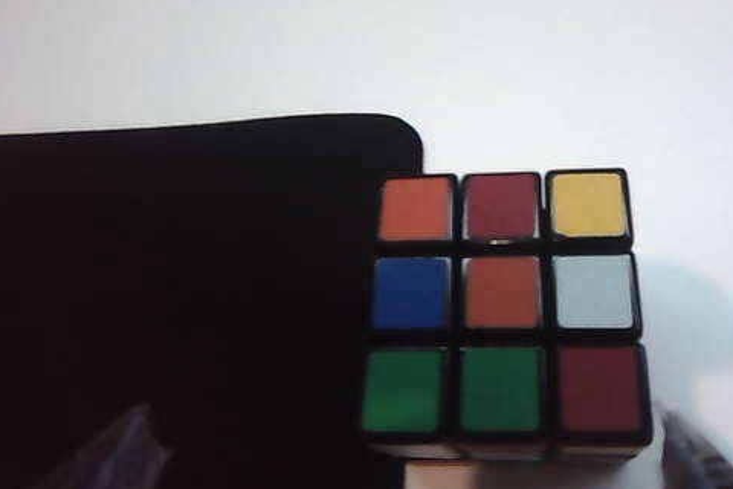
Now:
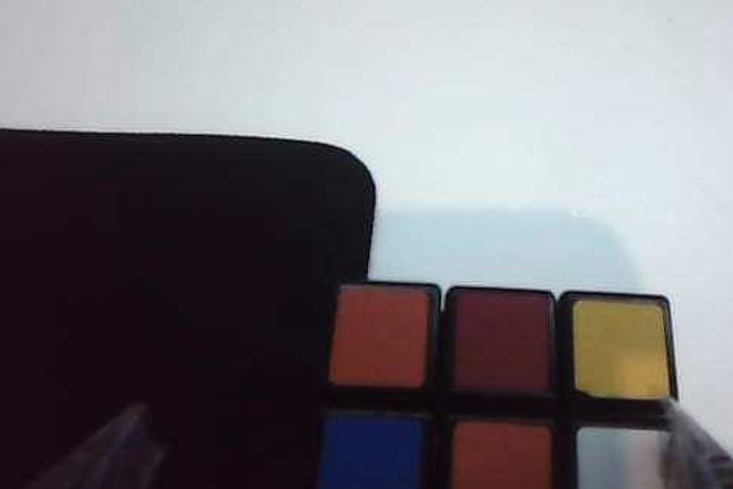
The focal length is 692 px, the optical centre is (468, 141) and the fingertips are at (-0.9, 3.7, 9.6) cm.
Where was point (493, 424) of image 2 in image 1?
[497, 259]
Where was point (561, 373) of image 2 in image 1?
[545, 223]
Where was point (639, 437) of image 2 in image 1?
[603, 261]
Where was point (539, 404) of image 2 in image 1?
[530, 244]
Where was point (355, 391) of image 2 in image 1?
[398, 244]
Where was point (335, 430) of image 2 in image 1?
[383, 269]
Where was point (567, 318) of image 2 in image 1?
[549, 188]
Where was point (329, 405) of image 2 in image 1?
[377, 256]
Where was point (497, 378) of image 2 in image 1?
[499, 229]
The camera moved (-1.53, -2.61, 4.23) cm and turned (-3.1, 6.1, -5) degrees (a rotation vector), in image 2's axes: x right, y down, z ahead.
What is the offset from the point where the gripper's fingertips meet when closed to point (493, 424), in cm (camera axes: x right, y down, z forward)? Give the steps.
In image 1: (497, 259)
Lens distortion: small
Without the rotation = (497, 259) rotated by (3.1, -6.1, 5) degrees = (415, 220)
Shift in y = 220 - 424 = -204 px
Pixels from centre = 220 - 141 = 79 px
Depth = (focal length * move down - pixels from centre * move ahead) / shift = (692 * (-2.61) - 79 * 4.23) / (-204) = (-1806.12 - 334.17) / (-204) = -2140.29 / (-204) = 10.5 cm
Right of the camera = (x - centre x) * depth / focal length = (493 - 468) * 10.5 / 692 = 0.4 cm
Down from the camera = (y - centre y) * depth / focal length = (424 - 141) * 10.5 / 692 = 4.3 cm
From the fingertips = (right, down, depth) - fingertips = (0.4, 4.3, 10.5) - (-0.9, 3.7, 9.6) = (1.3, 0.6, 0.9) cm
Between the fingers? maybe
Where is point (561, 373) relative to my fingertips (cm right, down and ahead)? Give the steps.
In image 1: (545, 223)
Lens distortion: small
Without the rotation = (545, 223) rotated by (3.1, -6.1, 5) degrees = (465, 188)
Shift in y = 188 - 373 = -185 px
Pixels from centre = 188 - 141 = 47 px
Depth = (focal length * move down - pixels from centre * move ahead) / shift = (692 * (-2.61) - 47 * 4.23) / (-185) = (-1806.12 - 198.81) / (-185) = -2004.93 / (-185) = 10.8 cm
Right of the camera = (x - centre x) * depth / focal length = (561 - 468) * 10.8 / 692 = 1.5 cm
Down from the camera = (y - centre y) * depth / focal length = (373 - 141) * 10.8 / 692 = 3.6 cm
From the fingertips = (right, down, depth) - fingertips = (1.5, 3.6, 10.8) - (-0.9, 3.7, 9.6) = (2.4, -0.1, 1.2) cm
Between the fingers? maybe
